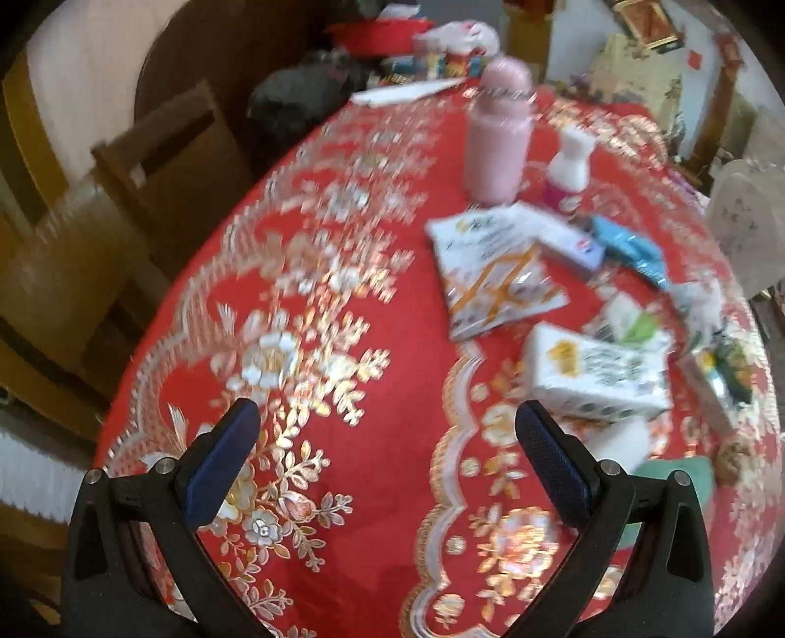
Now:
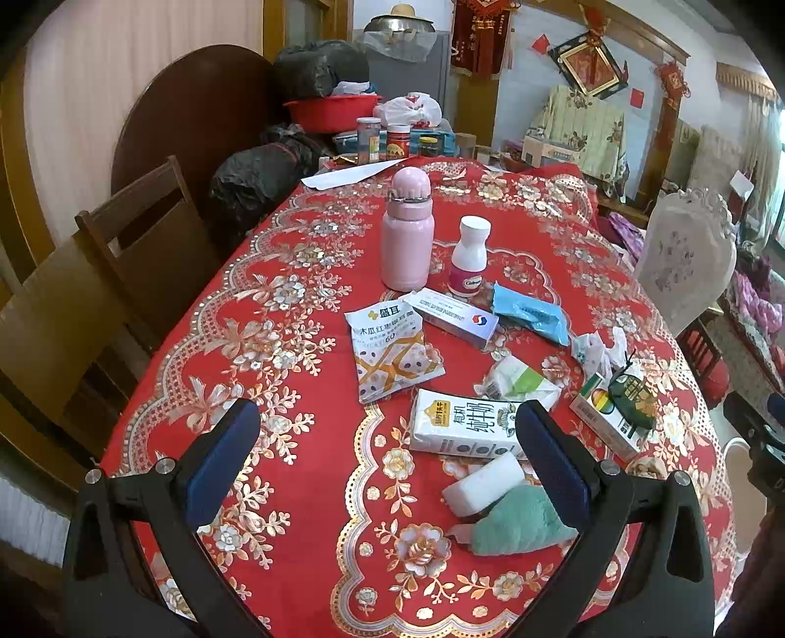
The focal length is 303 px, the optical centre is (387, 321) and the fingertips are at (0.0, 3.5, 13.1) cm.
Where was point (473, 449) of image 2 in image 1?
[597, 409]
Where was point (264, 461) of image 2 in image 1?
[316, 420]
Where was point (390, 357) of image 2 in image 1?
[494, 278]
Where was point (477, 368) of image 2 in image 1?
[585, 304]
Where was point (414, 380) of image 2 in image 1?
[525, 311]
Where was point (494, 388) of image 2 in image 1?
[609, 332]
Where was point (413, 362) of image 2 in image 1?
[528, 286]
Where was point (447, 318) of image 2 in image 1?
[550, 239]
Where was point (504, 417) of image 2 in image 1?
[633, 370]
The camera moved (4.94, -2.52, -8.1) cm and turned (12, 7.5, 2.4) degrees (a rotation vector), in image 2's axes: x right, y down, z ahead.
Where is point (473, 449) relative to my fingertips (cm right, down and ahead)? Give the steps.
Match in image 1: (597, 409)
Lens distortion: too large to triangulate
Depth by eye ≈ 24.9 cm
Right of the camera ≈ 7.7 cm
Down from the camera ≈ 11.6 cm
From the fingertips = (right, down, depth) - fingertips = (7.7, 11.6, 24.9) - (0.0, 3.5, 13.1) = (7.7, 8.1, 11.8) cm
Between the fingers? no
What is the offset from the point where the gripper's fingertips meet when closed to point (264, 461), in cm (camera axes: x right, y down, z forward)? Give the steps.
Match in image 1: (316, 420)
Lens distortion: too large to triangulate
Depth by eye ≈ 25.5 cm
Right of the camera ≈ -12.0 cm
Down from the camera ≈ 13.6 cm
From the fingertips = (right, down, depth) - fingertips = (-12.0, 13.6, 25.5) - (0.0, 3.5, 13.1) = (-12.0, 10.1, 12.4) cm
Between the fingers? no
